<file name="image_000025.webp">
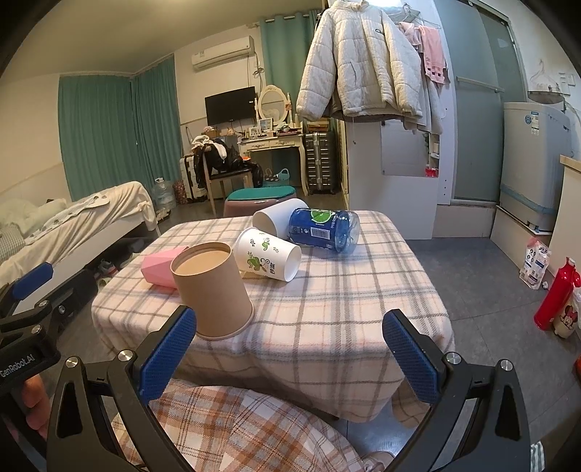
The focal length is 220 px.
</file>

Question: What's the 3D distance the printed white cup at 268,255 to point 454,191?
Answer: 60.5 inches

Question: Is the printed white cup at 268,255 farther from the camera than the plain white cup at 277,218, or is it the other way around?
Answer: the plain white cup

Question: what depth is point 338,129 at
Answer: 87.6 inches

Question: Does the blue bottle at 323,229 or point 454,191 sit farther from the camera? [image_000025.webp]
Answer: point 454,191

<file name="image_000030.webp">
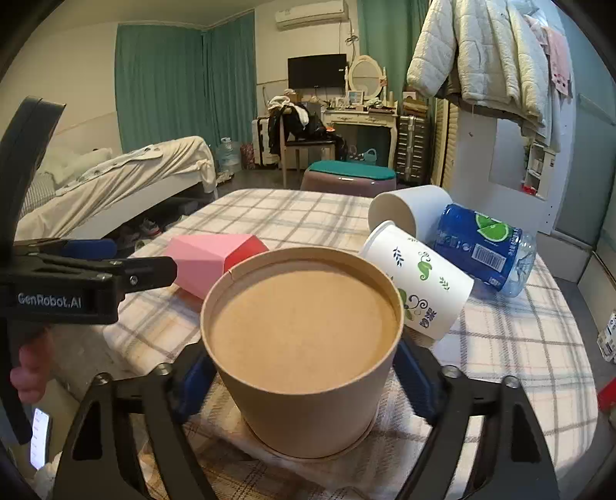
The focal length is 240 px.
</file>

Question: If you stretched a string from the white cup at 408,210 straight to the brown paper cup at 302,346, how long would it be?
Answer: 7.6 inches

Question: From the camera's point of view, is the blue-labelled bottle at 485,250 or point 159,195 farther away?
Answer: point 159,195

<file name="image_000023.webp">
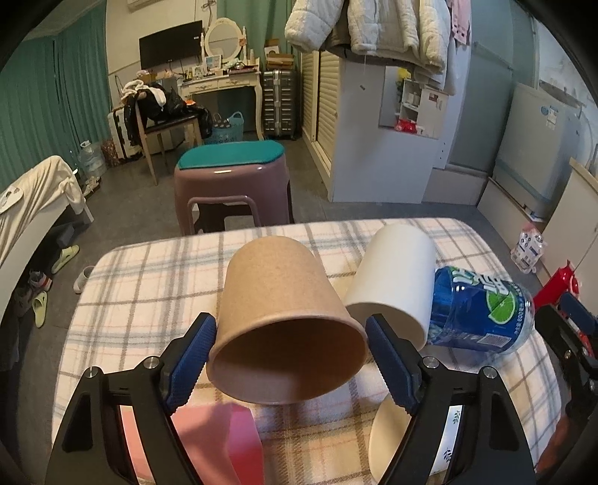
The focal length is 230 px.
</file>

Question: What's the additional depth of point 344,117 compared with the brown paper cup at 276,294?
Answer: 31.1 inches

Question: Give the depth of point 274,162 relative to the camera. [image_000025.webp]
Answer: 103.7 inches

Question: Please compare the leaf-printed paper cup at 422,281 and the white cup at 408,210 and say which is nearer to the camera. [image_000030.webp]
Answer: the leaf-printed paper cup

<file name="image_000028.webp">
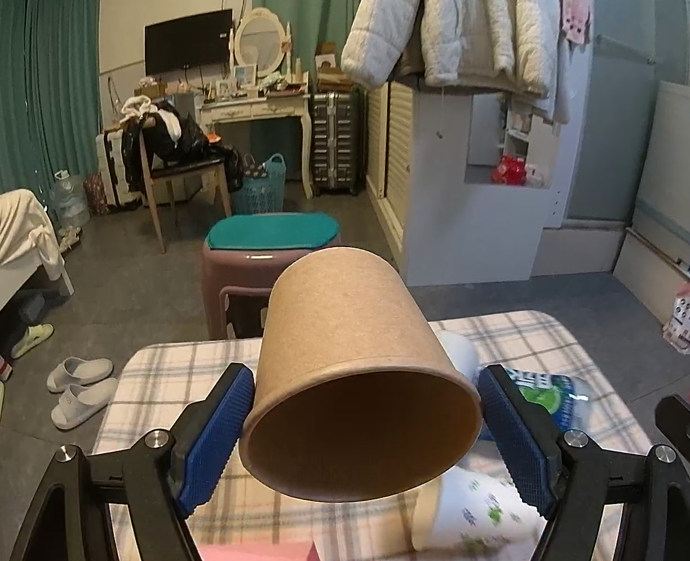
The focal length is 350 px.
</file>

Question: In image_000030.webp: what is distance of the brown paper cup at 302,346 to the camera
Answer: 3.0 inches

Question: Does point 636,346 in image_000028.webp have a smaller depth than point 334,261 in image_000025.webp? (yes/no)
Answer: no

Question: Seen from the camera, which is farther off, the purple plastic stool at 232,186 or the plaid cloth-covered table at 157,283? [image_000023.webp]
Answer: the purple plastic stool

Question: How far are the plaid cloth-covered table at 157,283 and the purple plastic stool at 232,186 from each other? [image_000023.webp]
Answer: 15.0 inches

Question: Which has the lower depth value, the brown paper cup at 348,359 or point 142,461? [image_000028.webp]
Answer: point 142,461

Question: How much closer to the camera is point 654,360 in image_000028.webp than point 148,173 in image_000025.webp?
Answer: 90.3 inches

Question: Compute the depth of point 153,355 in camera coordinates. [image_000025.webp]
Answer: 2.5 inches

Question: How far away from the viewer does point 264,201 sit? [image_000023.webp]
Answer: 23.1 inches

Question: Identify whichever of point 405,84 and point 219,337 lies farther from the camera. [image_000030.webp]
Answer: point 405,84

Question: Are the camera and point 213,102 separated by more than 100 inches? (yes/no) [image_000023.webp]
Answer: no

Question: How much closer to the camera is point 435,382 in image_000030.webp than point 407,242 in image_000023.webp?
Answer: 4.2 inches

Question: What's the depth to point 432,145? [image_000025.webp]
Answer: 44.8 inches

